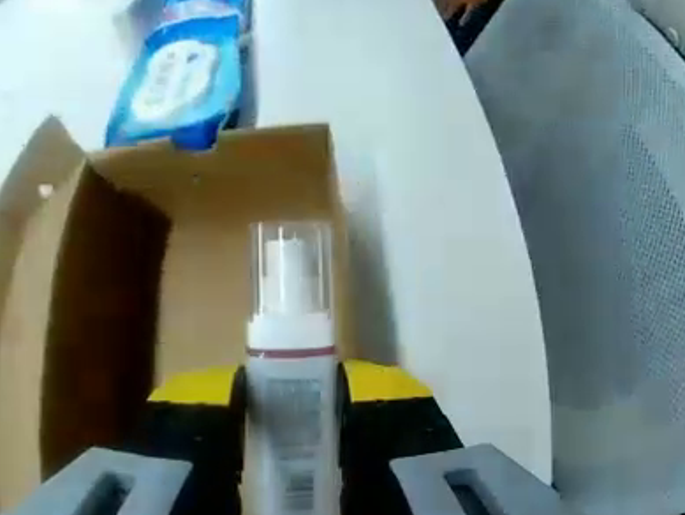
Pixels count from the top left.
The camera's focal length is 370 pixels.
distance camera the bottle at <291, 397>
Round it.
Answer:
~4 inches.
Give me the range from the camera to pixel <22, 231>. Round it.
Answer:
~9 inches.
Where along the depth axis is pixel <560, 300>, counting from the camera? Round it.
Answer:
~10 inches.
